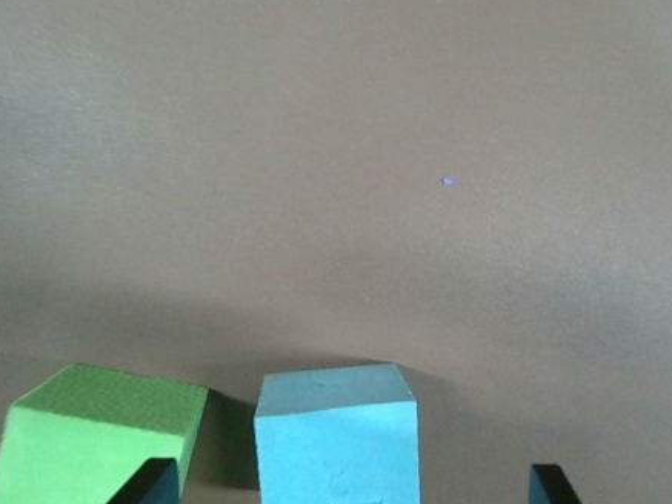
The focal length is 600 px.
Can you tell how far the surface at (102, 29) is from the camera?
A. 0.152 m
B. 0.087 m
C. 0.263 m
C.
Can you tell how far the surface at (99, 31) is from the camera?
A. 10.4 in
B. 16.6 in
A.
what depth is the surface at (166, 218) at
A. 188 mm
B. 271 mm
B.
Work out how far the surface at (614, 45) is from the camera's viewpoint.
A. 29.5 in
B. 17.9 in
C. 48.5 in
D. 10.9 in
D.
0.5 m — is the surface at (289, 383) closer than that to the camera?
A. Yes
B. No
A.
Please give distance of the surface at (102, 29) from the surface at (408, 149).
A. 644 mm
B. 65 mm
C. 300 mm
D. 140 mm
D.
